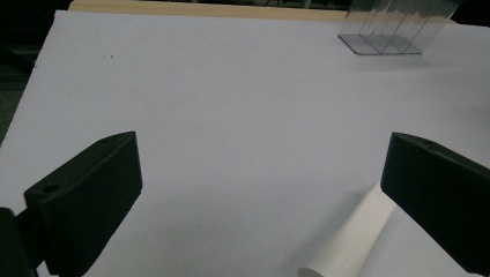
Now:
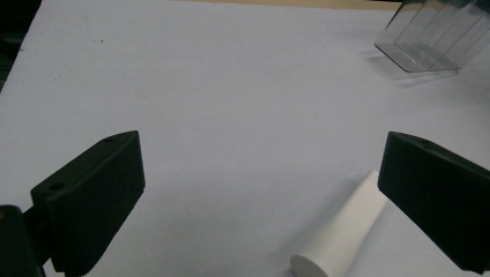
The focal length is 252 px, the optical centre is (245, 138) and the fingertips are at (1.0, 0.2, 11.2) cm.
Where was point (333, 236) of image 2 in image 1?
[339, 248]
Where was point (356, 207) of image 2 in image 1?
[361, 219]
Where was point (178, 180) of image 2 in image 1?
[186, 192]
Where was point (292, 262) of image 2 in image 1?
[300, 274]
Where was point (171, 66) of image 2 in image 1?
[177, 79]
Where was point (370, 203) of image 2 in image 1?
[375, 216]
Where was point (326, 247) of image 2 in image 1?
[333, 259]
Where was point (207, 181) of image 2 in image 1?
[214, 193]
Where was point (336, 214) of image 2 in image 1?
[342, 226]
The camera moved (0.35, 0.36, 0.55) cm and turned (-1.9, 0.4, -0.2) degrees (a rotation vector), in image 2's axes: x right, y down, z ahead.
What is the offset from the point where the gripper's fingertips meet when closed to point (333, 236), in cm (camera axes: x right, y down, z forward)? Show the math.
In image 1: (339, 248)
Lens distortion: small
Without the rotation = (339, 248) rotated by (1.9, -0.4, 0.2) degrees = (335, 238)
Shift in x = 335 - 333 = 2 px, too small to triangulate
Depth: about 14.0 cm
Right of the camera = (x - centre x) * depth / focal length = (333 - 245) * 14.0 / 252 = 4.9 cm
Down from the camera = (y - centre y) * depth / focal length = (236 - 138) * 14.0 / 252 = 5.4 cm
Offset = (right, down, depth) - fingertips = (4.9, 5.4, 14.0) - (1.0, 0.2, 11.2) = (3.9, 5.2, 2.8) cm
Between the fingers? no
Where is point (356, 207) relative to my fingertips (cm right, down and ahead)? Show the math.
In image 1: (361, 219)
Lens distortion: small
Without the rotation = (361, 219) rotated by (1.9, -0.4, 0.2) degrees = (357, 210)
Shift in y = 210 - 207 = 3 px, too small to triangulate
Depth: about 15.7 cm
Right of the camera = (x - centre x) * depth / focal length = (356 - 245) * 15.7 / 252 = 6.9 cm
Down from the camera = (y - centre y) * depth / focal length = (207 - 138) * 15.7 / 252 = 4.3 cm
Offset = (right, down, depth) - fingertips = (6.9, 4.3, 15.7) - (1.0, 0.2, 11.2) = (5.9, 4.1, 4.5) cm
Between the fingers? no
